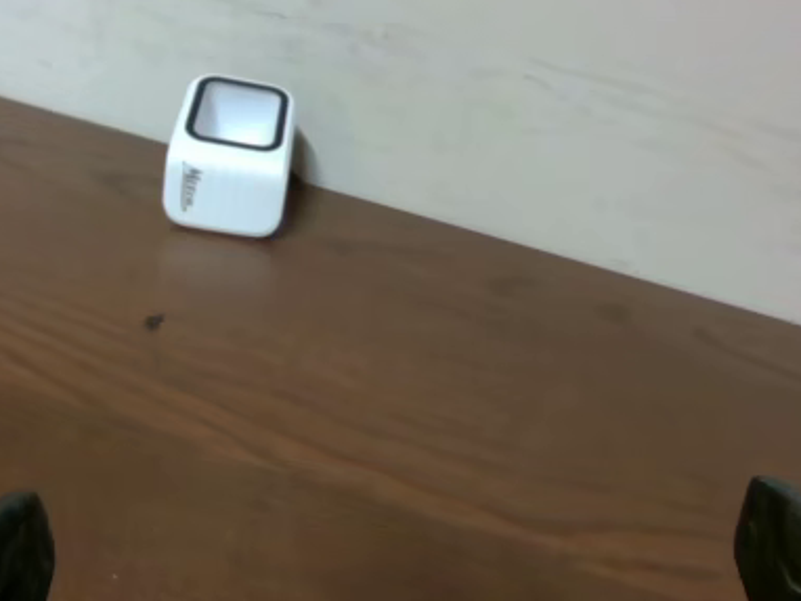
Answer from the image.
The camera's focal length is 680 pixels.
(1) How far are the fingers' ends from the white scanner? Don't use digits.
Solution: Seventeen inches
